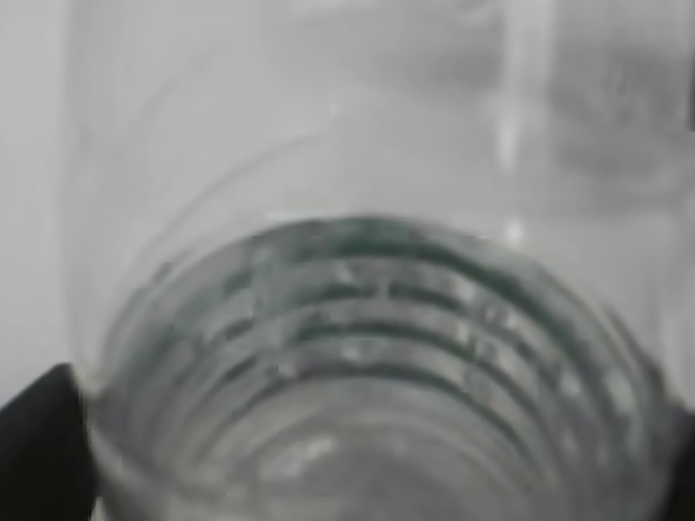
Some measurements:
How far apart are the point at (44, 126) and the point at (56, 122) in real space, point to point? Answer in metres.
about 0.004 metres
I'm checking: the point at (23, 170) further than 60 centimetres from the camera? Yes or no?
no
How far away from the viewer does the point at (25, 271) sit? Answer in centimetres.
about 21.6 centimetres
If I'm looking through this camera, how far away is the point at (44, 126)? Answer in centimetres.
about 27.7 centimetres
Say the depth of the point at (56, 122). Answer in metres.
about 0.280 metres
